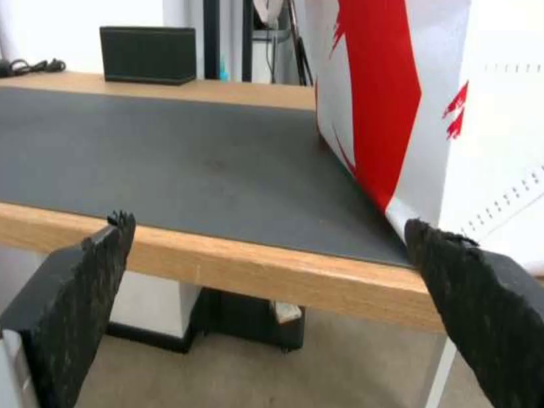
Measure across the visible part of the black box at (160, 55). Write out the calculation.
True span ≈ 22.3 cm
Edges: (102, 54), (195, 56)
Span in the image = √((195 − 102)² + (56 − 54)²) = 93 px
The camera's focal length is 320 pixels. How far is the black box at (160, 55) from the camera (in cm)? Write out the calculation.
Distance from the camera = focal length × true span ÷ span in the image = 320 × 22.3 ÷ 93 = 76.7 cm
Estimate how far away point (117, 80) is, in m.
0.791
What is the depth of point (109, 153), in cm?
36.7
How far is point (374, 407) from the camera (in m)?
1.132
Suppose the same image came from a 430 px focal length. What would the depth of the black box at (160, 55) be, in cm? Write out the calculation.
Distance from the camera = focal length × true span ÷ span in the image = 430 × 22.3 ÷ 93 = 103.1 cm
